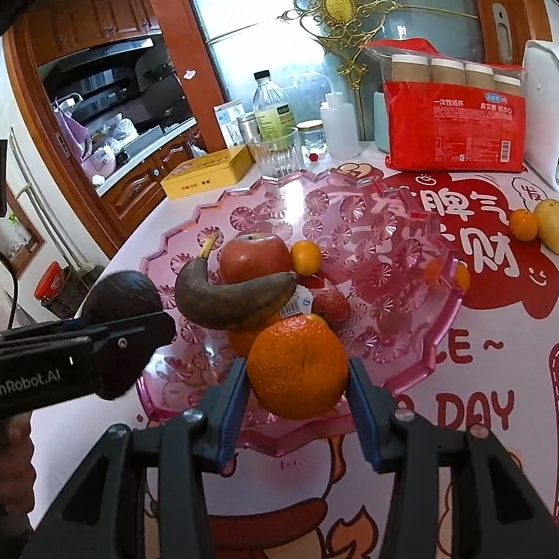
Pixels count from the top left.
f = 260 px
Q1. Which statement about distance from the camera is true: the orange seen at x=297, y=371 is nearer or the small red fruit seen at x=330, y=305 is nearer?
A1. the orange is nearer

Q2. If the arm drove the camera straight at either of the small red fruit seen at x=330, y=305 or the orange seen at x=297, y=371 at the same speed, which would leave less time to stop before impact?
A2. the orange

